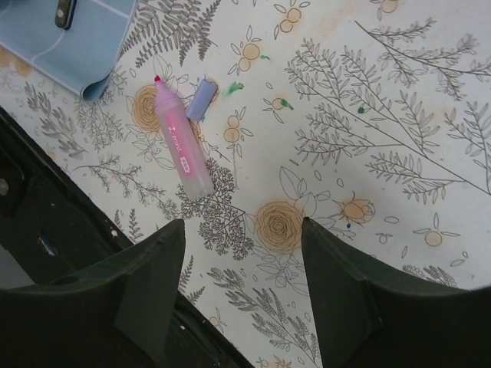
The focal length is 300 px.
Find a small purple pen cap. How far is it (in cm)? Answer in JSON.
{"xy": [207, 90], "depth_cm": 22.5}
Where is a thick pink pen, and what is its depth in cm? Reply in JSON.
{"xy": [186, 153], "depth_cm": 22.9}
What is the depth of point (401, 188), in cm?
18.7
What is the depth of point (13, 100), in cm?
32.7
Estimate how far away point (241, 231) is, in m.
0.234
